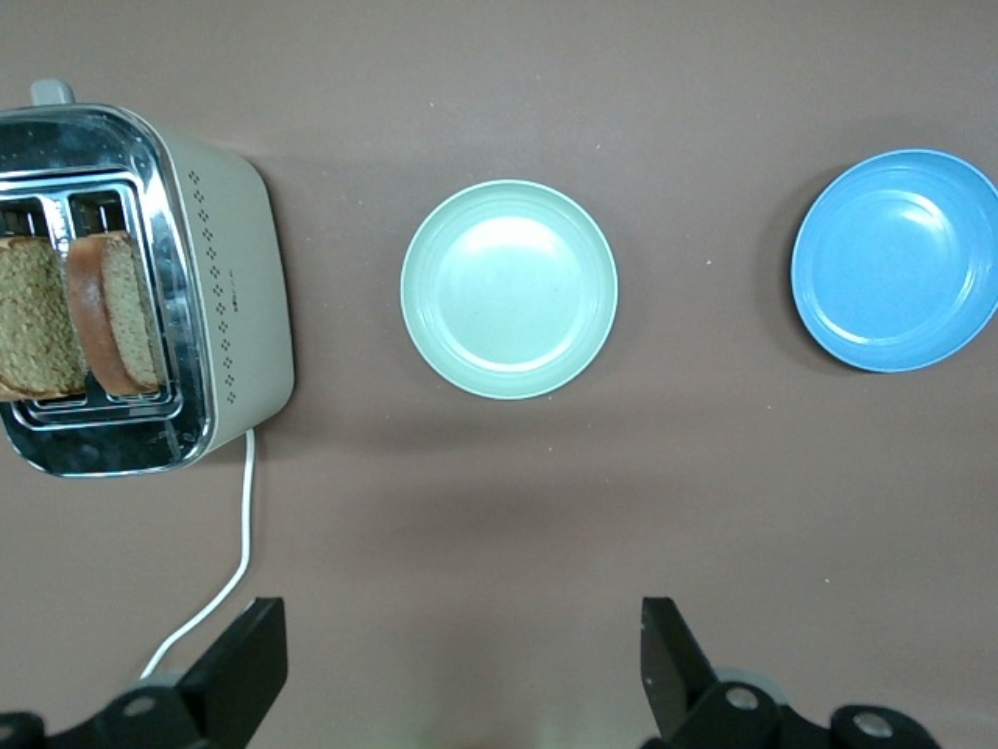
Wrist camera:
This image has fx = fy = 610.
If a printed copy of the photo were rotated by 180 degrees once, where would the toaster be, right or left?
right

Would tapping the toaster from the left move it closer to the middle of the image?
yes

